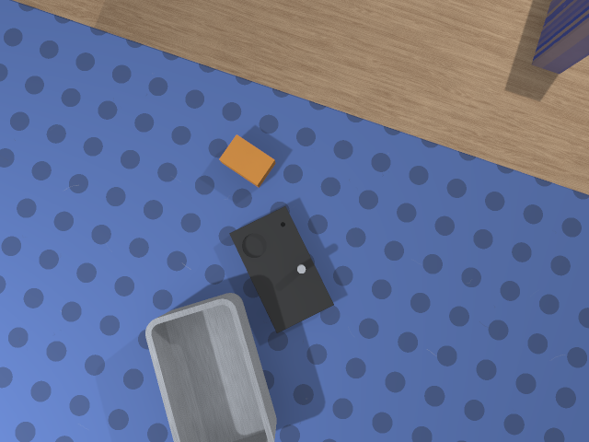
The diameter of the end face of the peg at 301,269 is 8 millimeters.
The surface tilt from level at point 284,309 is 0°.
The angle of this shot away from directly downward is 4°.
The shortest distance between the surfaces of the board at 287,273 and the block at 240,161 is 31 millimeters.
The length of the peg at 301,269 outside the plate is 16 millimeters.
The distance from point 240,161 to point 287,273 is 124 millimeters.
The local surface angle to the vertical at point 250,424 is 90°.
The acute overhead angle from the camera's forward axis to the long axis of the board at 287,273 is 27°.
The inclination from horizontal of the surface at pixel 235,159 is 0°.
